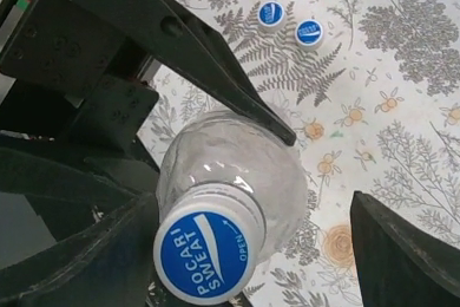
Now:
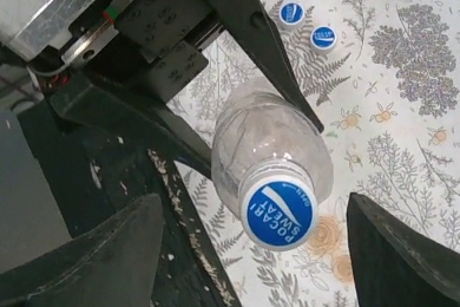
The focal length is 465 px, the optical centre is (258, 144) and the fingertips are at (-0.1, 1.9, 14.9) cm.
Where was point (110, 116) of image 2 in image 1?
[27, 176]
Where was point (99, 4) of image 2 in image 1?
out of view
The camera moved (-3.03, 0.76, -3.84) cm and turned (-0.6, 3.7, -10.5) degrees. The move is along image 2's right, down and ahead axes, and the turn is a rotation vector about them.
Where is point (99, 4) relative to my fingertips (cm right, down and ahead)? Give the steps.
Match in image 1: out of view, so can't triangulate
Estimated depth ≈ 20.1 cm
Right of the camera = (x - centre x) * depth / focal length = (99 - 258) * 20.1 / 465 = -6.9 cm
Down from the camera = (y - centre y) * depth / focal length = (4 - 144) * 20.1 / 465 = -6.1 cm
Offset = (right, down, depth) - fingertips = (-6.9, -6.1, 20.1) - (-0.1, 1.9, 14.9) = (-6.8, -8.0, 5.2) cm
Between the fingers? no
